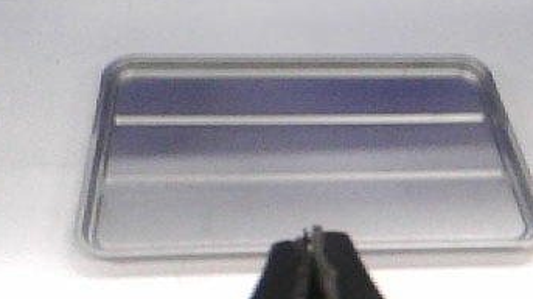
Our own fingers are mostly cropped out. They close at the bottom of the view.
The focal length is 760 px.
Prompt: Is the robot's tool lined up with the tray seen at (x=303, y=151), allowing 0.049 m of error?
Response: Nope

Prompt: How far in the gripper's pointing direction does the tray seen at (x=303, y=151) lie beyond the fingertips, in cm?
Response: 28.8 cm

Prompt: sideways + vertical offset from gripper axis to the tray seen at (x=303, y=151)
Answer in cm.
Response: Left: 0.2 cm / down: 11.3 cm

